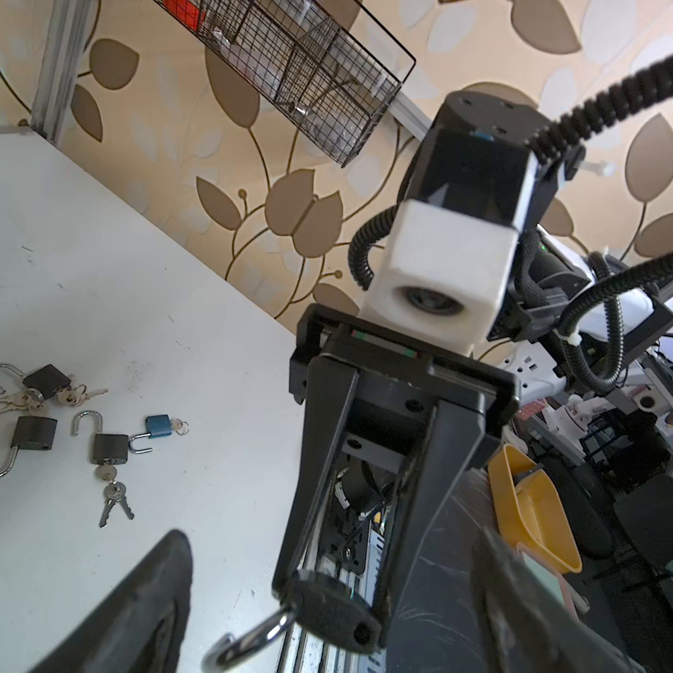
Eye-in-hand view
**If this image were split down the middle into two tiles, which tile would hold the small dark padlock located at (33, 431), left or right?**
left

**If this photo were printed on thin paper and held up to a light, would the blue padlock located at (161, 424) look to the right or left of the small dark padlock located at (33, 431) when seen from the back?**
left

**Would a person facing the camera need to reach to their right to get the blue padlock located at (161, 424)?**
yes

